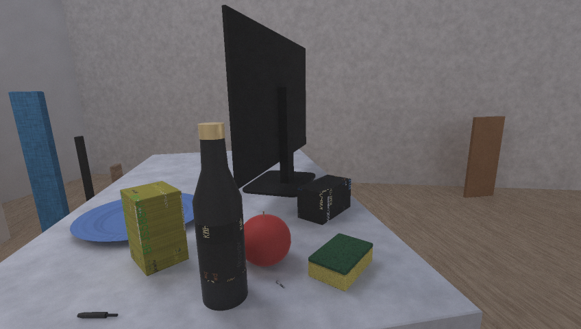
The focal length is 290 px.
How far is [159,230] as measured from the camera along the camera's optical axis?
1.441 feet

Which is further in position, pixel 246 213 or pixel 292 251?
pixel 246 213

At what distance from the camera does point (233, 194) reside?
34.6 cm

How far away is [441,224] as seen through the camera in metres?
2.432

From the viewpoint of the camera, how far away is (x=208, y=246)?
0.344 meters

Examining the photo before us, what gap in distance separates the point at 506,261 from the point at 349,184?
186.1 cm

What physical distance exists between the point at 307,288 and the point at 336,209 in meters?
0.250

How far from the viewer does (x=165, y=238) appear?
0.447 m

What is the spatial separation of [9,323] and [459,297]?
0.563 meters

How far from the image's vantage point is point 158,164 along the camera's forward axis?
1159mm

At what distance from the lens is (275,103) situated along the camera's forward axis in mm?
776

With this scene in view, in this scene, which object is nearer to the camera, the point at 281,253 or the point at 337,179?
the point at 281,253

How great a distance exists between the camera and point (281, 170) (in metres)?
0.835

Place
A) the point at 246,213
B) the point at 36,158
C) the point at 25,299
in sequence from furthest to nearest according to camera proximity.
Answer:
the point at 36,158 > the point at 246,213 > the point at 25,299

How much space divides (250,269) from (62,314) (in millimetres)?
241

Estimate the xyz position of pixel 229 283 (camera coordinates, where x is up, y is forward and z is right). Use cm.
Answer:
(-14.7, 35.9, -7.5)

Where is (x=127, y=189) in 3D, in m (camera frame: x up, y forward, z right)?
(-0.040, 0.461, -0.260)

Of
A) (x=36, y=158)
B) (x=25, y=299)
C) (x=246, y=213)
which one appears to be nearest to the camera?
(x=25, y=299)

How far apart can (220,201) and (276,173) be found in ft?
2.041

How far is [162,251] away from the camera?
44.7 centimetres

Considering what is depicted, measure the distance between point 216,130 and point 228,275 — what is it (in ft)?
0.581

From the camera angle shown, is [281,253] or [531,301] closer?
[281,253]

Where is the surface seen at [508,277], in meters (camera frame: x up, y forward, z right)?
(-0.673, 1.732, 1.303)
